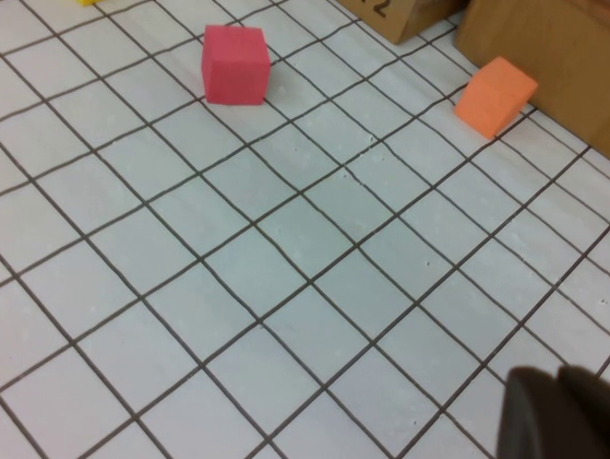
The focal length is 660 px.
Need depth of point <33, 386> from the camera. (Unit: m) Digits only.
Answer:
0.296
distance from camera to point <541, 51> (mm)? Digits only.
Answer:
470
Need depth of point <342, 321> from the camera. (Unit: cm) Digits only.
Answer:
35.3
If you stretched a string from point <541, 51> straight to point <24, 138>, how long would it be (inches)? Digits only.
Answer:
13.6
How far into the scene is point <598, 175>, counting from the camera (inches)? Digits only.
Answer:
18.6
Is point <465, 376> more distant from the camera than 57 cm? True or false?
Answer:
False.
